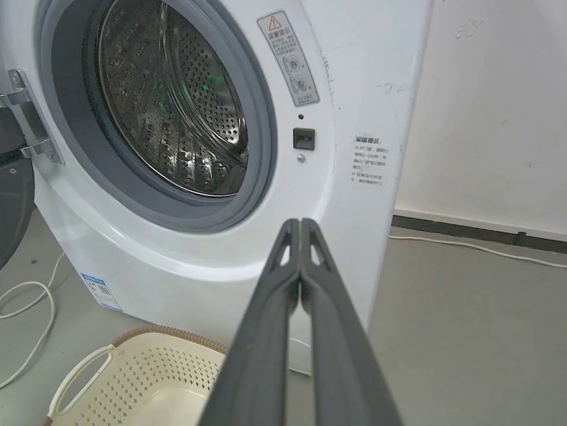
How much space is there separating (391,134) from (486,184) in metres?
0.602

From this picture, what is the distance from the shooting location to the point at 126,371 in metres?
0.486

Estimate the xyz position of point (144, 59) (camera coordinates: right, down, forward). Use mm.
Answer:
(-196, -217, 433)

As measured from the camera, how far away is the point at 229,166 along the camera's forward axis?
45.5 cm

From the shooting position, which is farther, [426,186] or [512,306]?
[426,186]

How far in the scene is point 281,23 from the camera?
0.275 metres

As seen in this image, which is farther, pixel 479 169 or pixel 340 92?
pixel 479 169

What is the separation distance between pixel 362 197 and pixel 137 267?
1.380 feet

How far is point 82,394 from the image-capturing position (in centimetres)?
42.3

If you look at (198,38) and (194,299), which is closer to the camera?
(198,38)

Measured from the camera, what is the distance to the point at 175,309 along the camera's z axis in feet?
1.789

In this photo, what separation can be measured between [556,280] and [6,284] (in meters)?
1.471

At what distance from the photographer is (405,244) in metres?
0.784

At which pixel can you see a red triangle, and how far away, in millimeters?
[275, 25], 278 millimeters

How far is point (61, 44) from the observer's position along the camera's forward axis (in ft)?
1.271

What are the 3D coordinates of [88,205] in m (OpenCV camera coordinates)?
(-0.338, -0.013, 0.517)

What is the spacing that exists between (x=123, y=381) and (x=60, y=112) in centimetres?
43.8

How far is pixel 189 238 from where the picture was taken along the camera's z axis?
0.460 m
